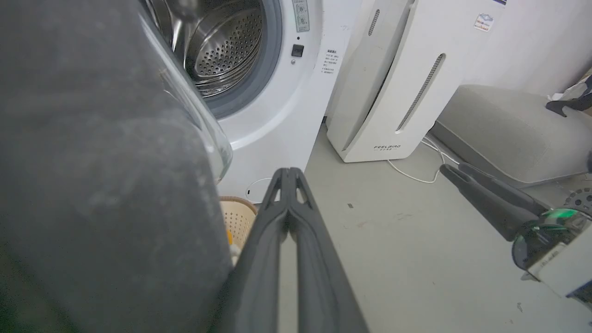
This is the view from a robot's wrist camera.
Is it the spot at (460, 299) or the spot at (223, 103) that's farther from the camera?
the spot at (460, 299)
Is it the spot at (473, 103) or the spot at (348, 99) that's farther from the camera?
the spot at (473, 103)
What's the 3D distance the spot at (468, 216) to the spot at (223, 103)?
approx. 100.5 cm
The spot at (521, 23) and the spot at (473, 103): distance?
approx. 45.4 cm
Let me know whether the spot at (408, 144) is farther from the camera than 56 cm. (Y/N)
Y
